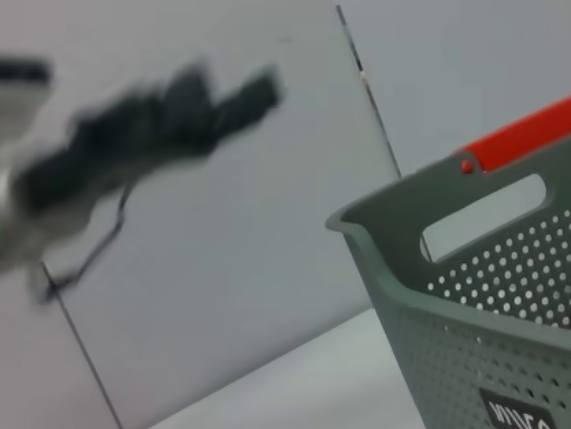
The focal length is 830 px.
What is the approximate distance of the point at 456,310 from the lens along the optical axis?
39.1 cm

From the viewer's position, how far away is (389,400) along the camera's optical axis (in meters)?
0.70

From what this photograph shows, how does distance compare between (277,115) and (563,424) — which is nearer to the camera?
(563,424)

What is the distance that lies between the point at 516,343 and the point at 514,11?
1.373 feet

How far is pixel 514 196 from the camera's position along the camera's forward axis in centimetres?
81.4

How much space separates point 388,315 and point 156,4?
0.49m

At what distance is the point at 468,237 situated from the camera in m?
0.91

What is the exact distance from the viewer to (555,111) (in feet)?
1.94

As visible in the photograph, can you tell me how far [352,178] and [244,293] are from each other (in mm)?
174

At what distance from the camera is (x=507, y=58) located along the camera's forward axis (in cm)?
72.2

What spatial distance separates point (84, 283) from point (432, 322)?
50.8 centimetres

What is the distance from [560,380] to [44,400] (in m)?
0.63

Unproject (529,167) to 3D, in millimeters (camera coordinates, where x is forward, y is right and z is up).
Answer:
(586, 175, 33)

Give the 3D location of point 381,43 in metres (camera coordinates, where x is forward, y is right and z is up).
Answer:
(0.876, 0.102, 0.183)

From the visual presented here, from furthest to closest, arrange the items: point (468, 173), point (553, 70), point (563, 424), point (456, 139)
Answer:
1. point (456, 139)
2. point (553, 70)
3. point (468, 173)
4. point (563, 424)

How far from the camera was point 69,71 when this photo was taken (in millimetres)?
832

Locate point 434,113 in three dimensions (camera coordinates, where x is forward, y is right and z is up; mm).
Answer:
(848, 154, 105)

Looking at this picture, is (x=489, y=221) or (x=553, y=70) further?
(x=489, y=221)

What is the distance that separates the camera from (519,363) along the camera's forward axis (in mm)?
364

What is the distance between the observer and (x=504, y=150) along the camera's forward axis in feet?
1.91

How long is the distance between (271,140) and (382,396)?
1.023ft

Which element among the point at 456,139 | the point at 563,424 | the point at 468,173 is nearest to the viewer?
the point at 563,424

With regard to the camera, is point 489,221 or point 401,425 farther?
point 489,221
